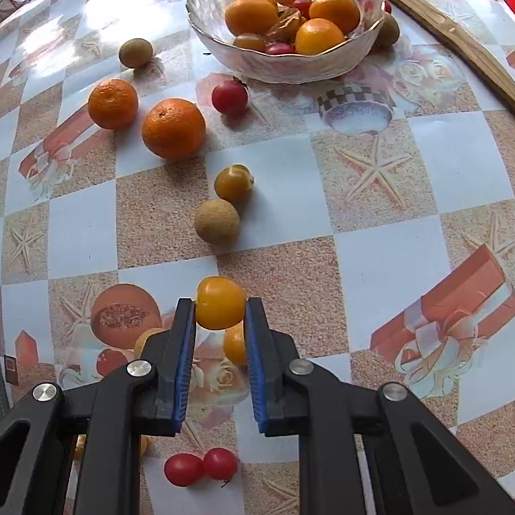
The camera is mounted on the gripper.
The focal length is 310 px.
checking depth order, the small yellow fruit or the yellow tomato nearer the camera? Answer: The yellow tomato.
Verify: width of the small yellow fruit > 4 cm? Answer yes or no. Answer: No.
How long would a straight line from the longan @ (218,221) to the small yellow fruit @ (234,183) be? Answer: Around 2.3 cm.
